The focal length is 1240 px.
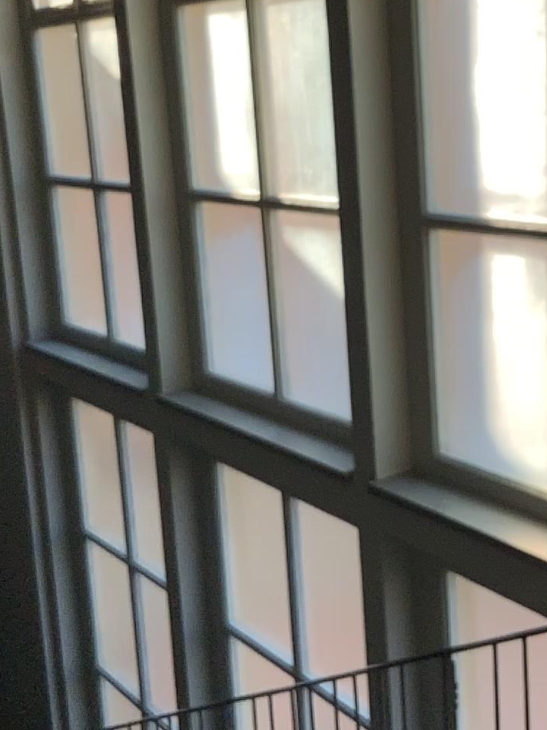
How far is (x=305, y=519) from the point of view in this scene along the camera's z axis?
4737mm

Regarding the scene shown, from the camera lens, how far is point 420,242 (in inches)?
162

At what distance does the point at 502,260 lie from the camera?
387cm

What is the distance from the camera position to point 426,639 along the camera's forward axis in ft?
14.6

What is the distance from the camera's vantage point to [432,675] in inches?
177

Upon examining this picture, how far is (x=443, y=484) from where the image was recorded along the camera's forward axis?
13.8 feet

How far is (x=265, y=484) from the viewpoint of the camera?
4892mm

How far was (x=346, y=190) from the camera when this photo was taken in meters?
4.10
